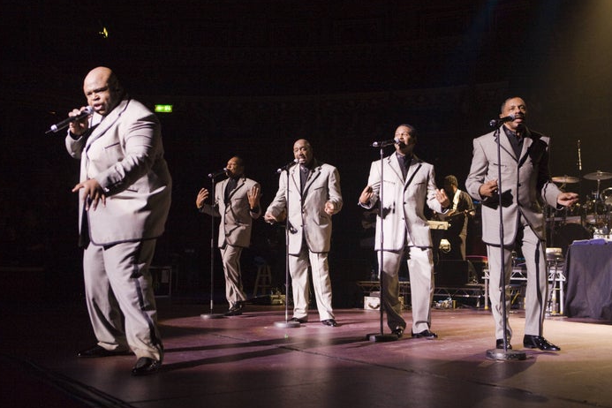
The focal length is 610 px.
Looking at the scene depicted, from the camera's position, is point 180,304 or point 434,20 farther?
point 434,20

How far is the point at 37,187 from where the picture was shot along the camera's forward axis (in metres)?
12.8

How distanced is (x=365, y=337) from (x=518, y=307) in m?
5.08

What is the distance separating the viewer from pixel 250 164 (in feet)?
46.9

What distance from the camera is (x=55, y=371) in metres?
3.21

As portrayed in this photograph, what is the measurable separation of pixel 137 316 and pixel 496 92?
10.9 m

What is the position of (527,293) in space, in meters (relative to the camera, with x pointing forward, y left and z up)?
(4.15, -1.51, -0.61)

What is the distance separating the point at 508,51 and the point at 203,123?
7.04 meters

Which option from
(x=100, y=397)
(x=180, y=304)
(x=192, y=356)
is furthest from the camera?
(x=180, y=304)

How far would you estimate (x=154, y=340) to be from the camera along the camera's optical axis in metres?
3.28

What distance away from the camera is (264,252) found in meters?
13.6

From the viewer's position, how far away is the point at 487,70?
1316 centimetres

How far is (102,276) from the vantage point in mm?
3608

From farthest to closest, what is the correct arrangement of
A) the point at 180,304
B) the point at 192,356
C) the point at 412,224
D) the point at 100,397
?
the point at 180,304, the point at 412,224, the point at 192,356, the point at 100,397

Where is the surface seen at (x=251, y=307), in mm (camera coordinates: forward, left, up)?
(8593, 771, -1461)

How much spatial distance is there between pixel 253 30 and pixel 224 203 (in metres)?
8.51

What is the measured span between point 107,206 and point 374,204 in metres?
2.43

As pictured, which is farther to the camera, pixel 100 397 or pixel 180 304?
pixel 180 304

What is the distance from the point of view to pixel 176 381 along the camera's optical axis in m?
2.97

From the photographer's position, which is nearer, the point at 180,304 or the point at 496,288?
the point at 496,288

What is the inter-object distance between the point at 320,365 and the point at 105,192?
153cm

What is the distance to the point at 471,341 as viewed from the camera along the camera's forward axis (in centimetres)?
471

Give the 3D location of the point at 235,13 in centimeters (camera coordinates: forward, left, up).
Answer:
(1461, 170, 457)
